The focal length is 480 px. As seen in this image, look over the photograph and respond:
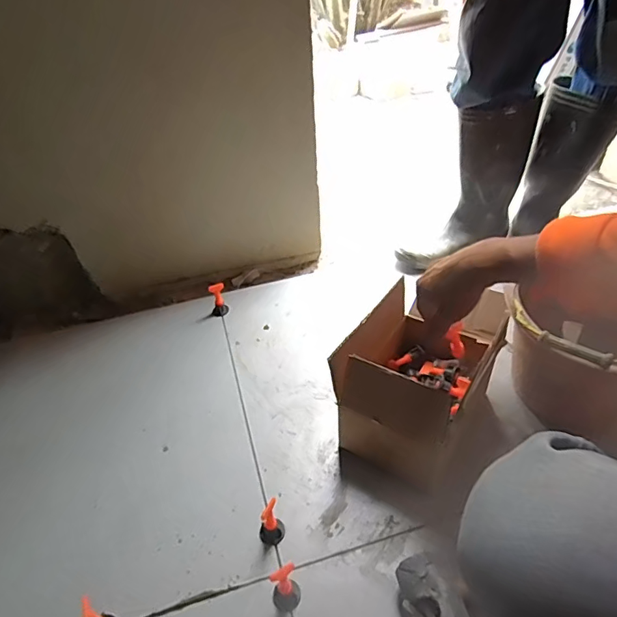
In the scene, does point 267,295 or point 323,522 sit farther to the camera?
point 267,295

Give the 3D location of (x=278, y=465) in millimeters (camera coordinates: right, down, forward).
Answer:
(-45, 238, 729)

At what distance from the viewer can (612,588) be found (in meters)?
0.210

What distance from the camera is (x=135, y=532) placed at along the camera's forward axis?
0.675 m

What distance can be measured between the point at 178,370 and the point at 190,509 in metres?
0.289

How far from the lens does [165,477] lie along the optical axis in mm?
736

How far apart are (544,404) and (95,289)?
943 mm

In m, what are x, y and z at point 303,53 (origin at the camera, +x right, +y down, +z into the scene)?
(-0.009, -0.468, 0.880)

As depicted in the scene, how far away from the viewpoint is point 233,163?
3.475ft

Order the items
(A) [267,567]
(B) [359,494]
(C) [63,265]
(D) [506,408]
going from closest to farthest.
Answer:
(A) [267,567] < (B) [359,494] < (D) [506,408] < (C) [63,265]

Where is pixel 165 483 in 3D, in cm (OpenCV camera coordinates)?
(-21.7, 26.5, 72.9)

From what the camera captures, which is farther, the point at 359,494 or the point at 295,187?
the point at 295,187

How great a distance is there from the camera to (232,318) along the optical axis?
39.37 inches

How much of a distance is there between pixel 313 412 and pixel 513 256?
1.498 ft

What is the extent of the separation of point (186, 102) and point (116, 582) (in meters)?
0.870

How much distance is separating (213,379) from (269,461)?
214 millimetres

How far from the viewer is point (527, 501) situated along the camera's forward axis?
0.246 m

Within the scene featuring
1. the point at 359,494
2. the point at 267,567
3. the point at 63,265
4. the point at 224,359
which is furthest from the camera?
the point at 63,265

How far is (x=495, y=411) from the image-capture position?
76.2 centimetres

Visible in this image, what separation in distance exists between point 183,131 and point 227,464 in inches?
27.69

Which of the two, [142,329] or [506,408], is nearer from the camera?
[506,408]

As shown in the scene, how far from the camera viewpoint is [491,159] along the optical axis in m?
0.930

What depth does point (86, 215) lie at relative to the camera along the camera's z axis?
109.5 cm
